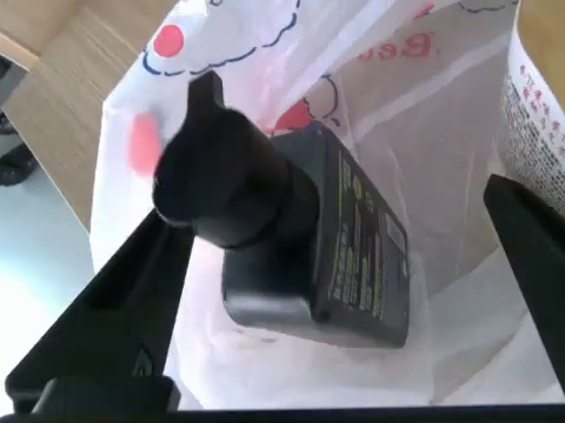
Q: I want to know how far point x=458, y=381 is from the camera. I need it in centimetres. Return JSON.
A: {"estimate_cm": 15.3}
Q: I want to know how far point x=530, y=354 is from the camera. I need it in centimetres. Return JSON.
A: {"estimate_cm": 14.1}
Q: I want to know how far point x=459, y=307 is from the camera. I need it in centimetres. Return JSON.
A: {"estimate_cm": 16.7}
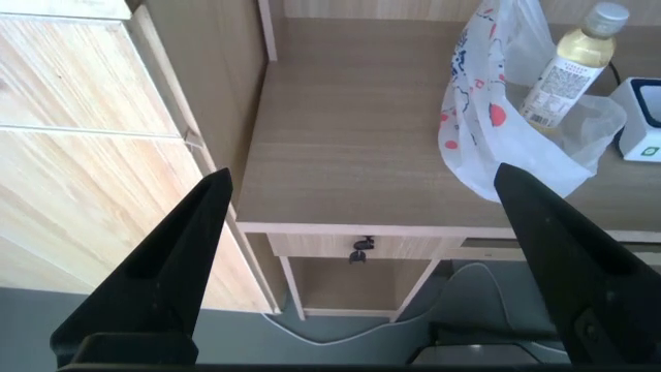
Q: I want to know how far the bag at x=480, y=134 is from the camera. I need it in centimetres. Return JSON.
A: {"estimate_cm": 43.6}
Q: I want to know how far the bottle at x=571, y=62 is from the camera. I need it in centimetres. Return JSON.
A: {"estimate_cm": 42.7}
Q: I want to know how far point x=625, y=145 is from the camera. I need it in centimetres. Return JSON.
A: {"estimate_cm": 48.6}
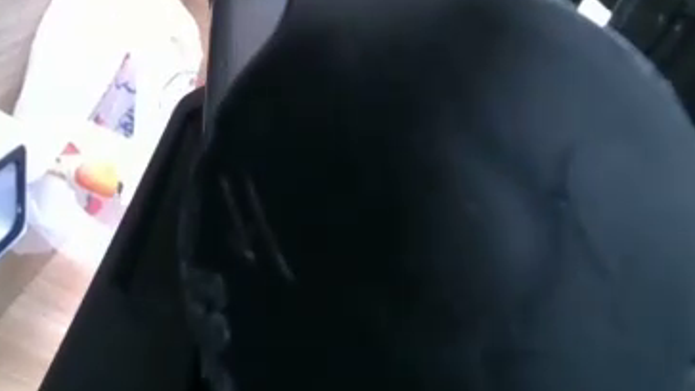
Q: I want to know how far point x=184, y=27 is from the camera. I need it in centimetres. Return JSON.
A: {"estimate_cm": 61.6}
Q: I want to know how far point x=71, y=236 is from the camera. I need it in centimetres. Return JSON.
A: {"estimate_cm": 62.5}
Q: I want to know how far point x=106, y=154 is from the camera. I need it in centimetres. Return JSON.
A: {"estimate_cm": 55.9}
